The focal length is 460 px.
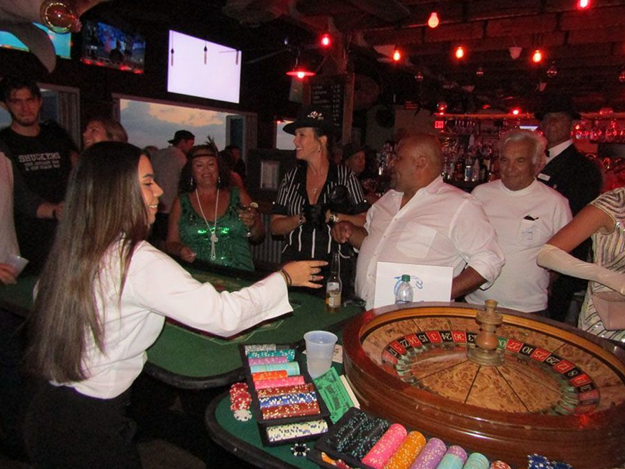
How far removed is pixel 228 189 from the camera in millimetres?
3105

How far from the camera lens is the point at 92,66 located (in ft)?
21.1

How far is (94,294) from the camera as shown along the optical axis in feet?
4.35

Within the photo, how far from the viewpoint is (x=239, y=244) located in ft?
9.78

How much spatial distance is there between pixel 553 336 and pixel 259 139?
872 cm

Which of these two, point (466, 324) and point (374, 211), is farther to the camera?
point (374, 211)

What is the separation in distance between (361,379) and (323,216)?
1.64 metres

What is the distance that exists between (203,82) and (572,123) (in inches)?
261

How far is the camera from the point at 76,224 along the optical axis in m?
1.35

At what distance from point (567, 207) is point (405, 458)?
2096 mm

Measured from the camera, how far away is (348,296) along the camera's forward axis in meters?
2.21

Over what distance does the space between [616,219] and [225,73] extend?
26.5 ft

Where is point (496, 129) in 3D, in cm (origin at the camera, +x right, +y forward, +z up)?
(237, 586, 136)

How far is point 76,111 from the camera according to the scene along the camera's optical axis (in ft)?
20.7

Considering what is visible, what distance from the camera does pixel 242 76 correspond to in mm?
9103

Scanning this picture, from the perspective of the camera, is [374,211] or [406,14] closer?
[374,211]

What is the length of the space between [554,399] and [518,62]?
7.70 meters

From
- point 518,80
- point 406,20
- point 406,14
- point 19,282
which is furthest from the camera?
point 518,80

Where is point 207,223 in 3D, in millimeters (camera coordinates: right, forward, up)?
(-681, 2950, 68)

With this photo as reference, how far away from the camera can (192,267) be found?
2.72 meters

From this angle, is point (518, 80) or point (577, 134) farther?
point (518, 80)

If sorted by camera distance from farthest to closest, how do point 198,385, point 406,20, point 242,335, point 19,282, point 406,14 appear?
point 406,20
point 406,14
point 19,282
point 242,335
point 198,385

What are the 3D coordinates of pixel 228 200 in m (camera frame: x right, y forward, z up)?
(-0.57, 3.06, 0.23)
